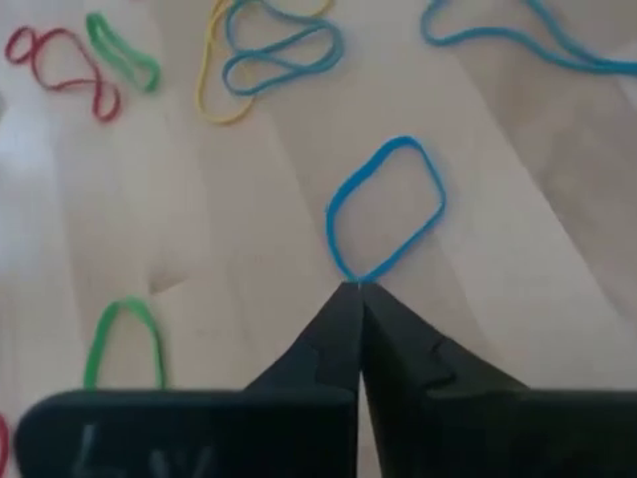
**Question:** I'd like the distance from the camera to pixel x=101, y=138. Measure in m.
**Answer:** It's about 0.261 m away.

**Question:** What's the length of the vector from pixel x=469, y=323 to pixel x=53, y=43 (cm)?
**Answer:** They're about 32.6 cm apart.

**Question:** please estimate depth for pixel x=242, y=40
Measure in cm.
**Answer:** It's roughly 24.7 cm from the lens.

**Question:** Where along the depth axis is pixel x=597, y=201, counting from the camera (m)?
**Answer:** 0.170 m from the camera.

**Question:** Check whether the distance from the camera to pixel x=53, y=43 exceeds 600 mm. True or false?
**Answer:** False

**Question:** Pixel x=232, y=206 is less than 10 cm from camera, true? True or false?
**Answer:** False

